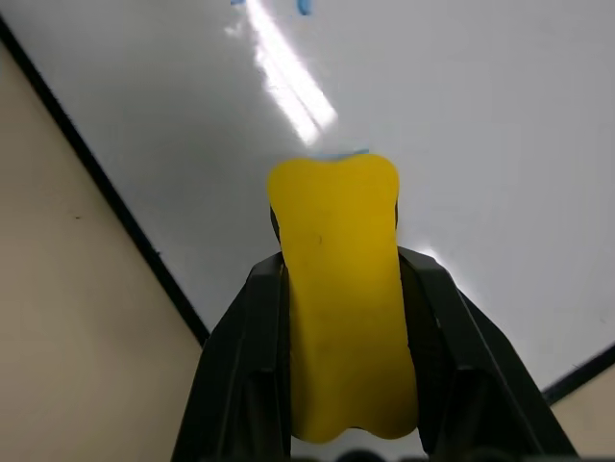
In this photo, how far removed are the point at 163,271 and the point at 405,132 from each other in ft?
0.299

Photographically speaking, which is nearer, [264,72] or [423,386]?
[423,386]

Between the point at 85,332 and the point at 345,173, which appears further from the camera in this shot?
the point at 85,332

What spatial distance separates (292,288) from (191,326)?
0.182 ft

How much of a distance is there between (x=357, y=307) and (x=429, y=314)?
1.5 cm

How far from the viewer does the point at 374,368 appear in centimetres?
7.5

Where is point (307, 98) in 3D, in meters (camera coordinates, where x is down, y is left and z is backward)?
(-0.043, -0.002, -0.124)

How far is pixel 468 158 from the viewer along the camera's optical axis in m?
0.122

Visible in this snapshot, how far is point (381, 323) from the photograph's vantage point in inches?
3.05

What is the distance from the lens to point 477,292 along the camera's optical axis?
0.393ft

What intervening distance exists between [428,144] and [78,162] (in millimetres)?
117

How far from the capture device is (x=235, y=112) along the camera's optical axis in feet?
0.407

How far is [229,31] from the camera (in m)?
0.125

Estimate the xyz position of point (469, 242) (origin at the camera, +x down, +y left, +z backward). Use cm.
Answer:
(0.4, -5.3, -12.0)

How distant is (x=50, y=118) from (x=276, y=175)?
9.0 cm

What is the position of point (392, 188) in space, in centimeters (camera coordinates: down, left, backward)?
(-1.0, -2.1, -9.0)

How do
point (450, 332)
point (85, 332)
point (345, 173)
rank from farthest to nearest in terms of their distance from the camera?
point (85, 332)
point (345, 173)
point (450, 332)

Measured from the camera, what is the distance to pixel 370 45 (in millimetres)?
124

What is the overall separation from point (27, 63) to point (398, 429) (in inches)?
6.14

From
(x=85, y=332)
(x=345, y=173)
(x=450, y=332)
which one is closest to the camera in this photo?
(x=450, y=332)

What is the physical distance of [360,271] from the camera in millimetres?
82

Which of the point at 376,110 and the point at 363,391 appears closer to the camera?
the point at 363,391

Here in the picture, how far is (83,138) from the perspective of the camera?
0.413 ft
